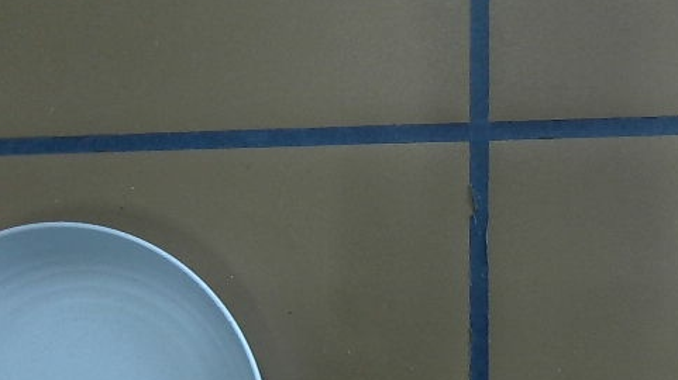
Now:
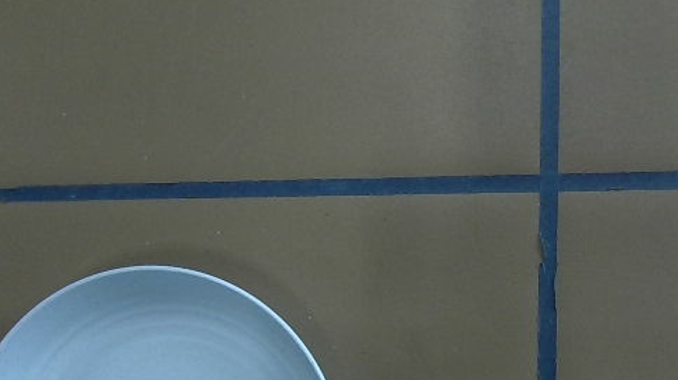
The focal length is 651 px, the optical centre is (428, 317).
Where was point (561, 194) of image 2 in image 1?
[492, 144]
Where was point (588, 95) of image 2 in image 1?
[518, 39]
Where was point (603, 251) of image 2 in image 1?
[536, 202]
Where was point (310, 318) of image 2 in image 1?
[232, 277]
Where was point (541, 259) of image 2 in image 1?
[472, 211]
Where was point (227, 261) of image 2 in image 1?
[143, 218]
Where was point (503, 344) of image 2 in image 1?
[434, 300]
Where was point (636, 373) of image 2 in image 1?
[569, 327]
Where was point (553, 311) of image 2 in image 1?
[484, 265]
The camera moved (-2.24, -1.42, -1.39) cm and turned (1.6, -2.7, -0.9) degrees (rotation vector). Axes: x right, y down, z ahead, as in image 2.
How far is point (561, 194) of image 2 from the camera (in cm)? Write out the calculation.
In image 1: (492, 144)
Lens distortion: small
With the camera's turn undone = (492, 144) rotated by (-1.6, 2.7, 0.9) degrees = (525, 164)
Shift in x = 525 - 561 = -36 px
Pixels from centre = 525 - 428 = 97 px
Depth = (focal length * move right - pixels from centre * move ahead) / shift = (651 * (-2.24) - 97 * (-1.39)) / (-36) = (-1458.24 - (-134.83)) / (-36) = -1323.41 / (-36) = 36.8 cm
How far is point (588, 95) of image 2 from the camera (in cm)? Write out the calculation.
In image 1: (518, 39)
Lens distortion: small
With the camera's turn undone = (518, 39) rotated by (-1.6, 2.7, 0.9) degrees = (552, 60)
Shift in x = 552 - 588 = -36 px
Pixels from centre = 552 - 428 = 124 px
Depth = (focal length * move right - pixels from centre * move ahead) / shift = (651 * (-2.24) - 124 * (-1.39)) / (-36) = (-1458.24 - (-172.36)) / (-36) = -1285.88 / (-36) = 35.7 cm
